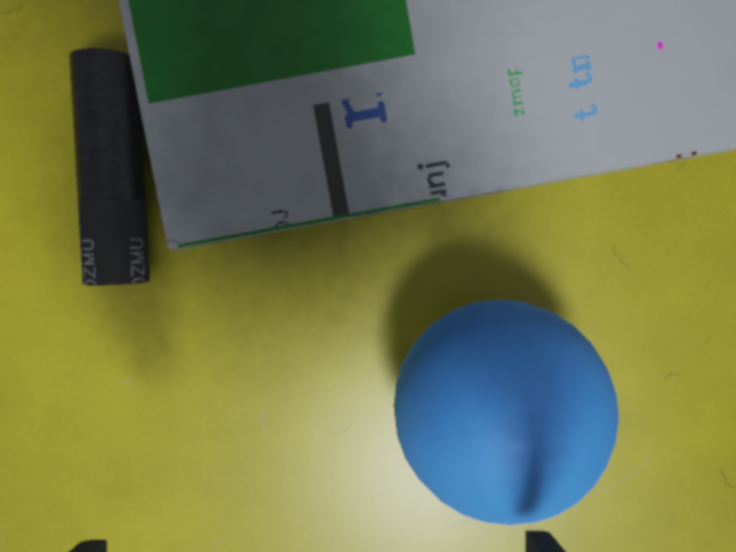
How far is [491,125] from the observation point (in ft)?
0.539

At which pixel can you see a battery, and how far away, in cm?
(108,168), 16.4 cm

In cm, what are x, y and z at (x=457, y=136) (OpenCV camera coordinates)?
(2.5, -3.9, 16.5)

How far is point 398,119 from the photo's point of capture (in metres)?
0.165

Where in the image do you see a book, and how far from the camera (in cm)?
(453, 69), 16.4 cm

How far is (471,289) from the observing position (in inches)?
7.14

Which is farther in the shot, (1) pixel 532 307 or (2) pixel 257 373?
(2) pixel 257 373

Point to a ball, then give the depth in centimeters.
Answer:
(505, 412), 12.7 centimeters

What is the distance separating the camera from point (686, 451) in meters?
0.182

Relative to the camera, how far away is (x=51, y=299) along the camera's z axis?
184mm

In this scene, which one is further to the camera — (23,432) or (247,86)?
(23,432)

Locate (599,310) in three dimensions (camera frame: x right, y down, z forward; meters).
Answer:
(0.071, 0.011, 0.181)

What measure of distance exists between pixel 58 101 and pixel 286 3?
0.077 m

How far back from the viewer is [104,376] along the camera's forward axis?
0.185 meters

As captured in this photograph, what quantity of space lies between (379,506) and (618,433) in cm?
7.8

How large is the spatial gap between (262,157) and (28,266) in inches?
3.27

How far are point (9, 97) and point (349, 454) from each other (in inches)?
5.95

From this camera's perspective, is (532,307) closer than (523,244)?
Yes

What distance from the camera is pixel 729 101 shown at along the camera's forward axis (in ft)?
0.533

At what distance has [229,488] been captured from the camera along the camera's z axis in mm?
186
